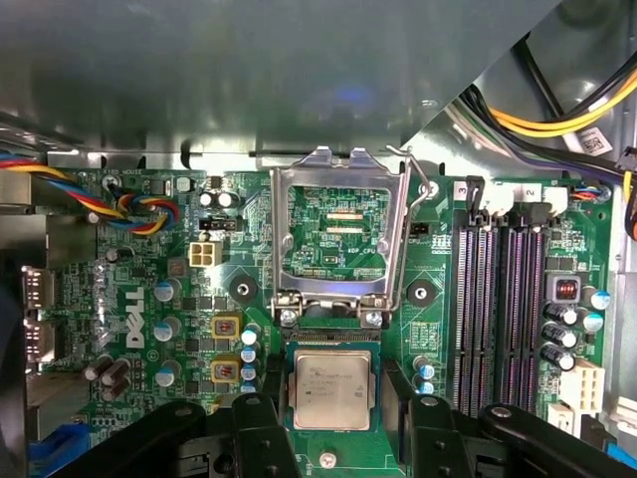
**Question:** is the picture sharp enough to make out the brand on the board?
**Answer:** Yes, the board is in reasonable focus and the DELL logo is readable.

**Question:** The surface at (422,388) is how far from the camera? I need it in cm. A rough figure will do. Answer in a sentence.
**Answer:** The range from the camera to the surface at (422,388) is 16 cm.

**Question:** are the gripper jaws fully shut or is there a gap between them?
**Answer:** There's a gap between the jaws, with the square silver-topped chip sitting in it.

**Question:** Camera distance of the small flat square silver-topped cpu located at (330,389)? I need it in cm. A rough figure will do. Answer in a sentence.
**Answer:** The distance between the lens and the small flat square silver-topped cpu located at (330,389) is 16 cm.

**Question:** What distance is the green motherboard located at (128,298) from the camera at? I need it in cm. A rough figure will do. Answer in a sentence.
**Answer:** The green motherboard located at (128,298) sits 17 cm from the camera.

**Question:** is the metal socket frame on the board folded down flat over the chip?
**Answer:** No, the frame is flipped up away from the chip.

